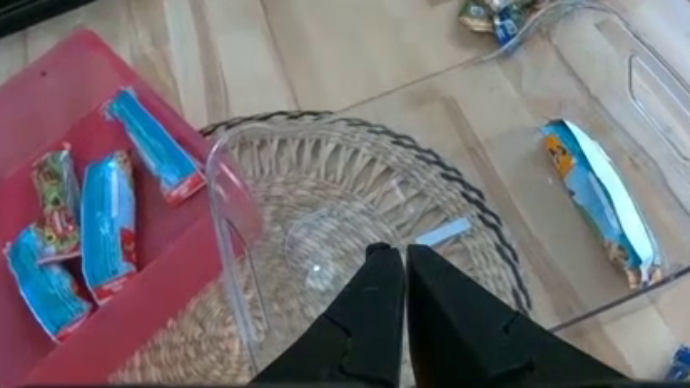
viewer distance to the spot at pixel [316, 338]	6.9 cm.
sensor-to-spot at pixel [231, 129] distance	45.8 cm.
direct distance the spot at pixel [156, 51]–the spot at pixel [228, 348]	31.3 cm.
